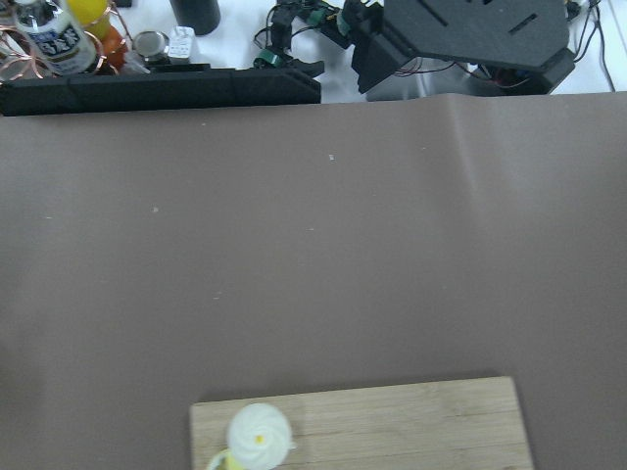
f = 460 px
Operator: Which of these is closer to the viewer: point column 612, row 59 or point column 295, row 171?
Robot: Point column 295, row 171.
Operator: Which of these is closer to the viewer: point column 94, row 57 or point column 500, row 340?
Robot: Point column 500, row 340.
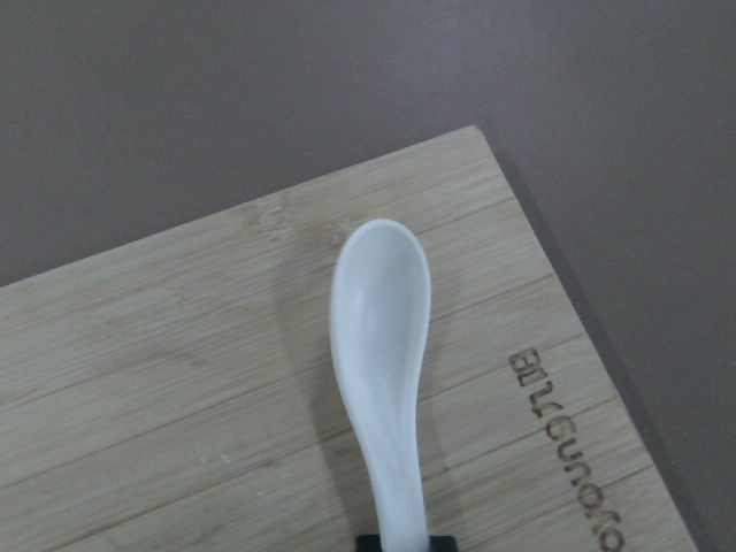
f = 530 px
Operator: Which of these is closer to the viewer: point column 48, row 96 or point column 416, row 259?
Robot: Point column 416, row 259.
